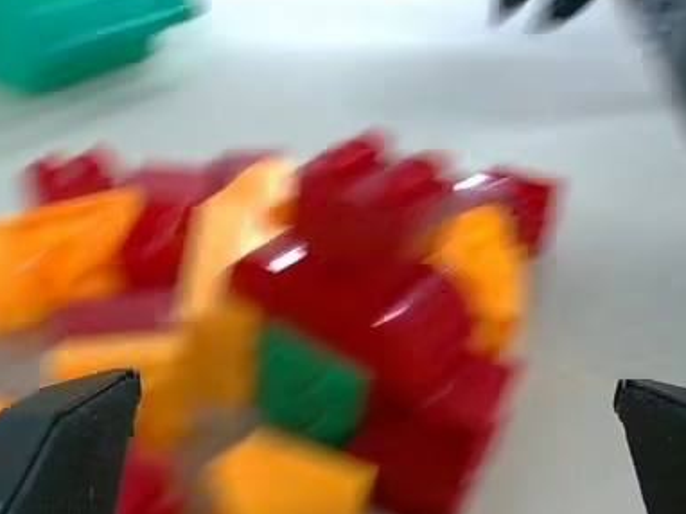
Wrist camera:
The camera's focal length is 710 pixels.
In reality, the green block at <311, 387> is 2.9 centimeters wide.
